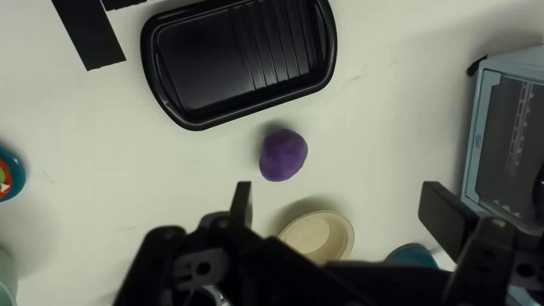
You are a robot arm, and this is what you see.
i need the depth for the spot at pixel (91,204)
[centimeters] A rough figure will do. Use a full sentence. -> The camera sees the spot at pixel (91,204) at a depth of 47 cm.
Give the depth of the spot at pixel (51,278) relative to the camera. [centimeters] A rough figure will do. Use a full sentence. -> Relative to the camera, the spot at pixel (51,278) sits at a depth of 51 cm.
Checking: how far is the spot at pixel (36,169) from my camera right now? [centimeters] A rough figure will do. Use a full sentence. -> The estimated depth of the spot at pixel (36,169) from the camera is 43 cm.
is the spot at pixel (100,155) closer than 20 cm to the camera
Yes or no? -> No
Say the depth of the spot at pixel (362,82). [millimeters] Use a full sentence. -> The distance from the camera to the spot at pixel (362,82) is 498 mm.
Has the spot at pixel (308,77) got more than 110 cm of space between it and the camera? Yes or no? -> No
